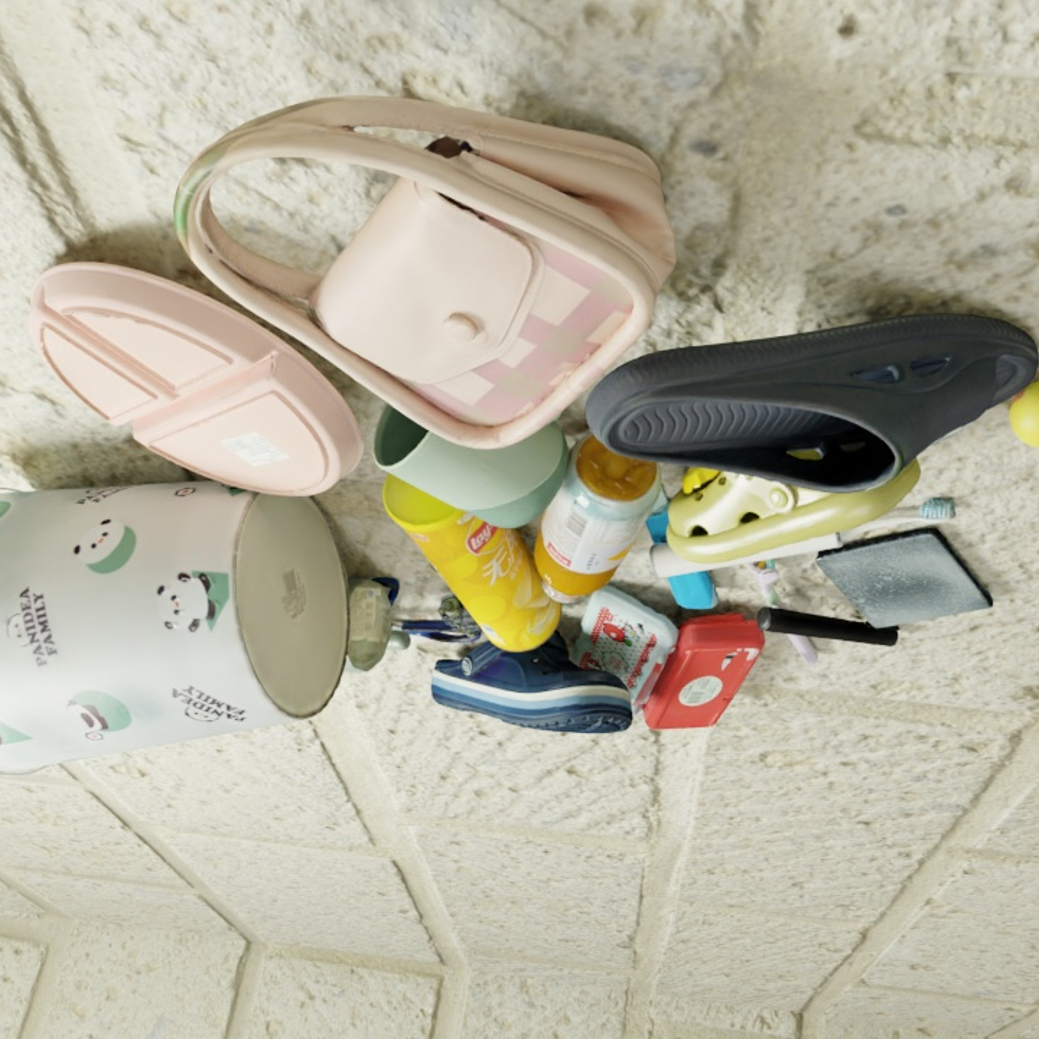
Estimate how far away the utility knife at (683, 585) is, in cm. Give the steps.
Edge pixels: (662, 497), (710, 609)
Actual size across the view ≈ 9.3 cm
Size in pixels = sqrt((710 - 662)^2 + (609 - 497)^2) = 122 px
Focal length ≈ 1320 px
Depth = focal length * actual size / size in pixels = 1320 * 9.3 / 122 = 100.6 cm
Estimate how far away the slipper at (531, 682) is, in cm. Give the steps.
Edge pixels: (432, 673), (629, 692)
Actual size across the view ≈ 17.8 cm
Size in pixels = sqrt((629 - 432)^2 + (692 - 673)^2) = 198 px
Depth = focal length * actual size / size in pixels = 1320 * 17.8 / 198 = 118.7 cm
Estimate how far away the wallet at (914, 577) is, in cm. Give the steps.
Edge pixels: (817, 557), (992, 604)
Actual size across the view ≈ 13.8 cm
Size in pixels = sqrt((992 - 817)^2 + (604 - 557)^2) = 181 px
Depth = focal length * actual size / size in pixels = 1320 * 13.8 / 181 = 100.6 cm
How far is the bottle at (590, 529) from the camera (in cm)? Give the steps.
Edge pixels: (627, 456), (557, 601)
Actual size across the view ≈ 11.6 cm
Size in pixels = sqrt((627 - 557)^2 + (601 - 456)^2) = 161 px
Depth = focal length * actual size / size in pixels = 1320 * 11.6 / 161 = 95.1 cm
